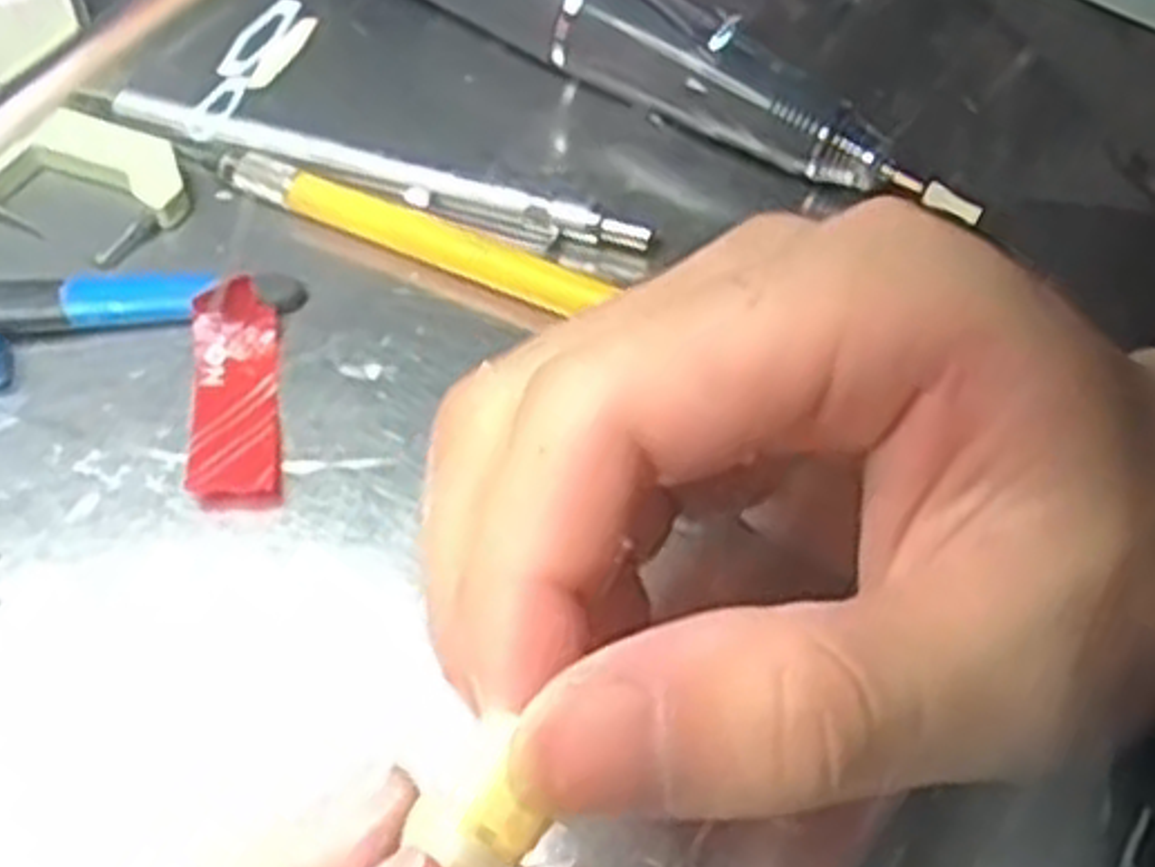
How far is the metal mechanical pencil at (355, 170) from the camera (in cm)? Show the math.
Opposite edges: (109, 109), (654, 245)
Physical span across the line of sight ≈ 11.9 cm
Span in the image = sqrt((654 - 109)^2 + (245 - 109)^2) = 562 px
Focal length ≈ 1400 px
Depth = focal length * physical span / span in the image = 1400 * 11.9 / 562 = 29.6 cm
